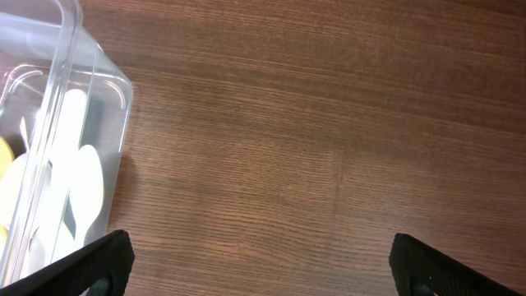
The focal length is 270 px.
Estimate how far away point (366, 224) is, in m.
0.225
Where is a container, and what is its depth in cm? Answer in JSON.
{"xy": [55, 62], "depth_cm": 13.2}
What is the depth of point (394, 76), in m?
0.245
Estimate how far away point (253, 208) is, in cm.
22.3
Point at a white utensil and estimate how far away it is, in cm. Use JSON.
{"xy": [86, 191], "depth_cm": 19.9}
